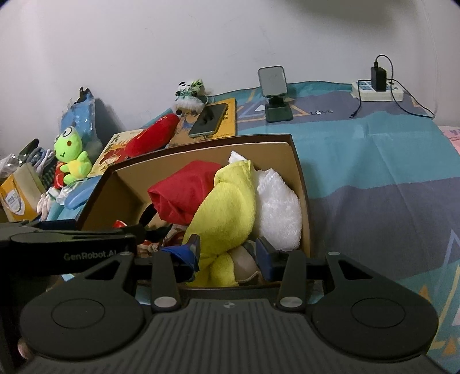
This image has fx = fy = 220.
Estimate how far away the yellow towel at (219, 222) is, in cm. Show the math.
Real size ≈ 6.5 cm
Opposite edges: (194, 216), (250, 231)
Size in the image = √((250 - 194)² + (231 - 216)²) = 58 px
Depth = focal length × real size / size in the image = 220 × 6.5 / 58 = 24.7 cm
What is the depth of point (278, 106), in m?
0.541
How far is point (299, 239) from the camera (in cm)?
24.2
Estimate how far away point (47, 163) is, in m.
0.627
